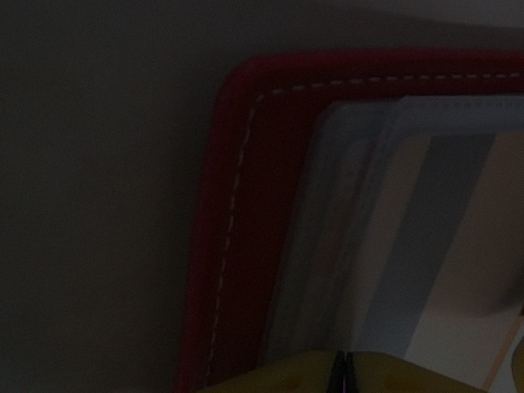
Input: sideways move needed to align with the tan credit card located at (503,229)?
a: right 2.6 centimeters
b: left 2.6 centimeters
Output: a
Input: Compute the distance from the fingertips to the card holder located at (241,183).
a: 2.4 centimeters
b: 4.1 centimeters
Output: b
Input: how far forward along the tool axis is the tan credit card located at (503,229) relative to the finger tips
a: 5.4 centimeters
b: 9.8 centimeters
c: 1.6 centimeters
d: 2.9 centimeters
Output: c
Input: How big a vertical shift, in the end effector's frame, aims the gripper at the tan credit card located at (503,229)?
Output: Up 1.7 centimeters
